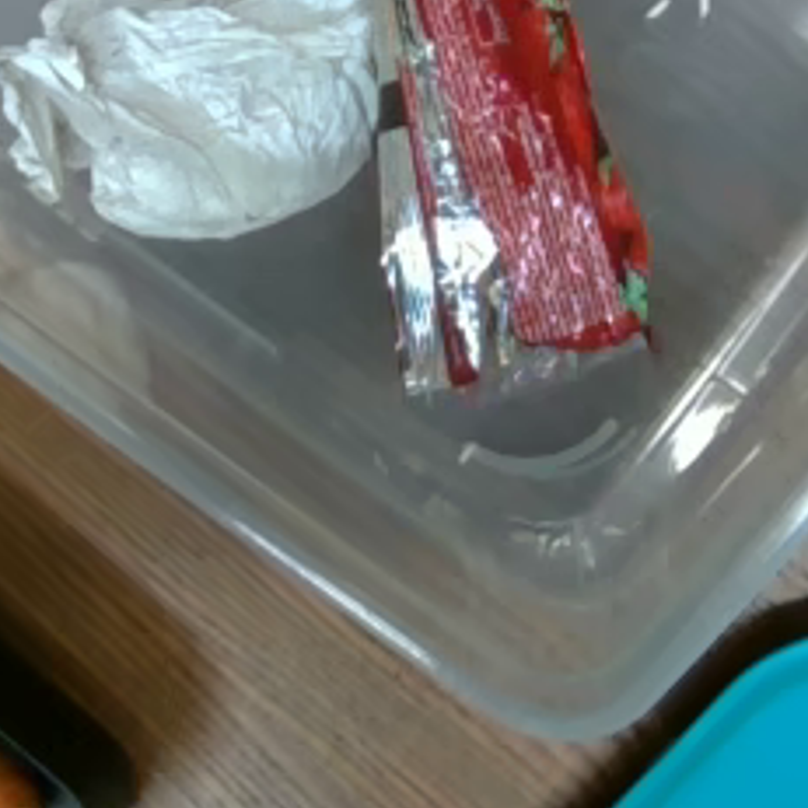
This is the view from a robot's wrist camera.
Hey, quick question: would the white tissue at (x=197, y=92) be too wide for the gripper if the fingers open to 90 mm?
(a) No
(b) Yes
a
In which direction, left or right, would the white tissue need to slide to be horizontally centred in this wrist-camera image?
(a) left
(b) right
b
